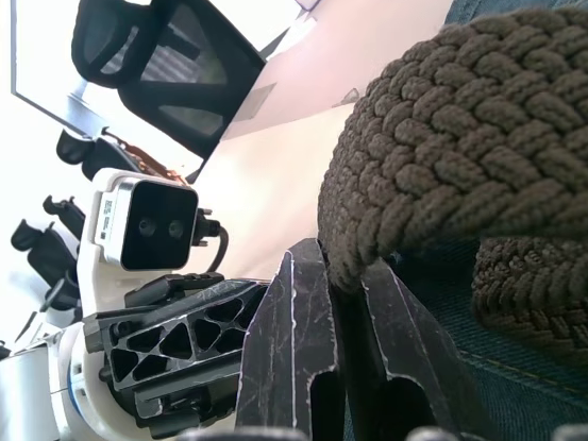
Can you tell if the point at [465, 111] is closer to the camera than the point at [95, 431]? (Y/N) Y
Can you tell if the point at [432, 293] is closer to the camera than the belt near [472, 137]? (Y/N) N
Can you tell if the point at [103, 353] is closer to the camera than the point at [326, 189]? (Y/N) N
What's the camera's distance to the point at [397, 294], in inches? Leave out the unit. 3
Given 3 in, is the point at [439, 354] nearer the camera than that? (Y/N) Y
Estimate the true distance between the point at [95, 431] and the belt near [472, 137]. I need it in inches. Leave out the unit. 7
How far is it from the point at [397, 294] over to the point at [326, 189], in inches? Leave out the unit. 1
